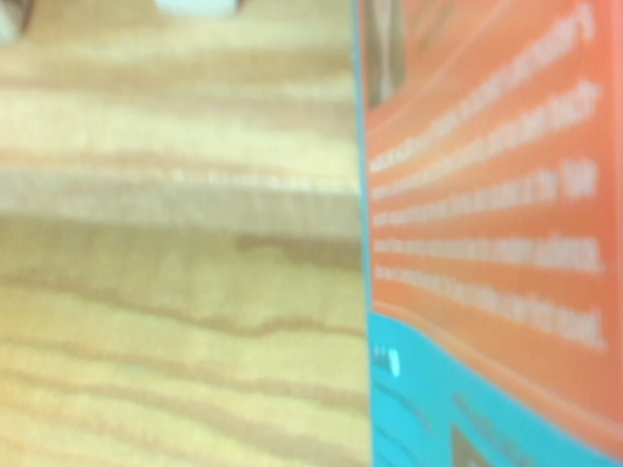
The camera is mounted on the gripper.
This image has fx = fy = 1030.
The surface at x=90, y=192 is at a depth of 19.3cm.
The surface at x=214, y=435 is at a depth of 50.7cm.
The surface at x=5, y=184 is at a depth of 19.4cm.
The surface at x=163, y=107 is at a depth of 19.4cm.
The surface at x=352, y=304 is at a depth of 53.5cm.
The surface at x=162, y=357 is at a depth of 52.9cm.
